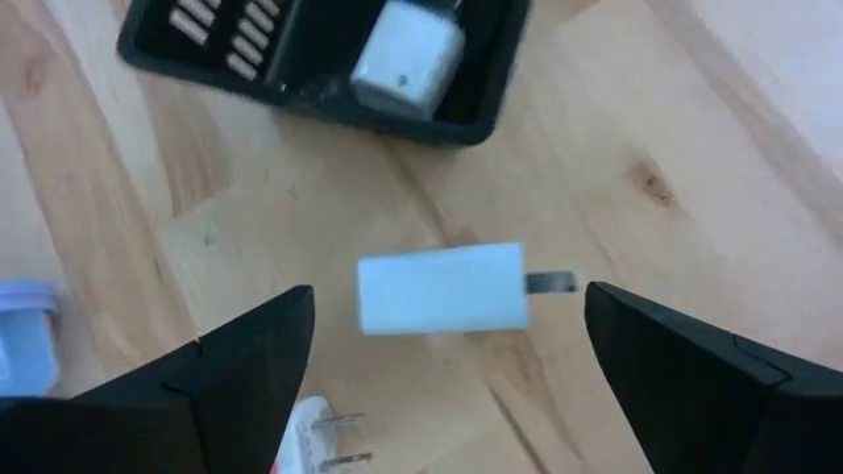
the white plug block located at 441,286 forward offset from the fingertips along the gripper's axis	10 millimetres
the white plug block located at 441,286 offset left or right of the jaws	left: 4 millimetres
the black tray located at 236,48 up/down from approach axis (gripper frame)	up: 64 millimetres
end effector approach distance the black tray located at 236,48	72 millimetres
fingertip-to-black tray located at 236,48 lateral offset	left: 76 millimetres
